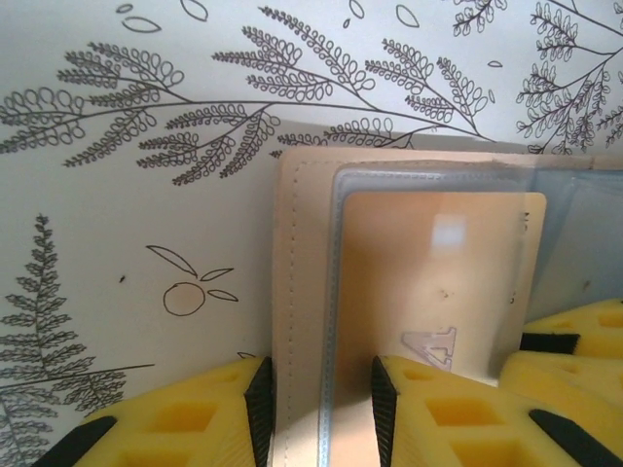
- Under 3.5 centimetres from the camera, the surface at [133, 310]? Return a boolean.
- False
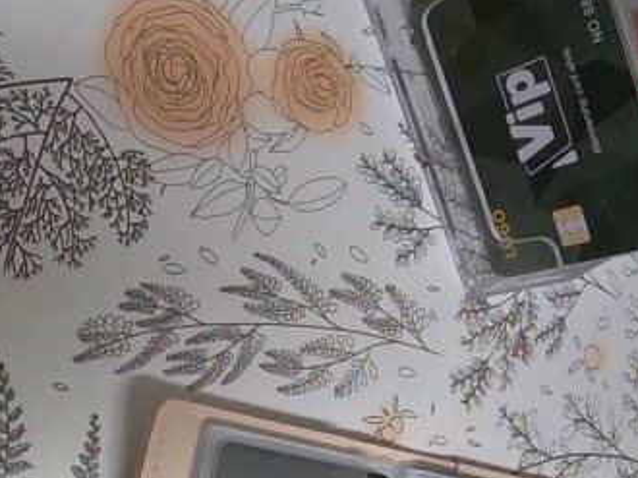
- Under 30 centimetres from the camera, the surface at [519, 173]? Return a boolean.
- True
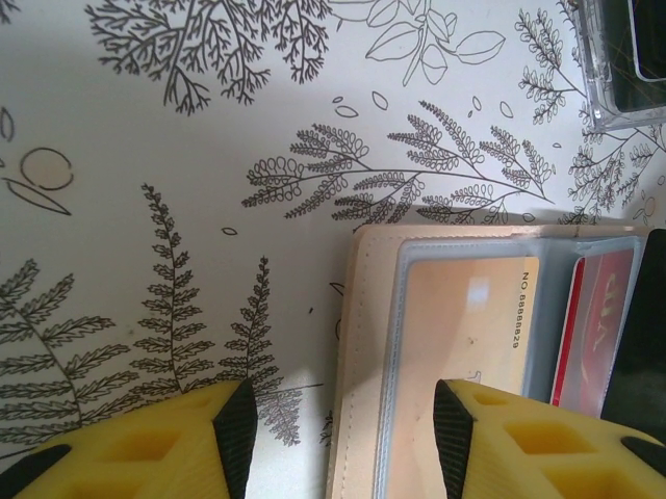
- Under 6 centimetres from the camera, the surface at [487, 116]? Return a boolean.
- False
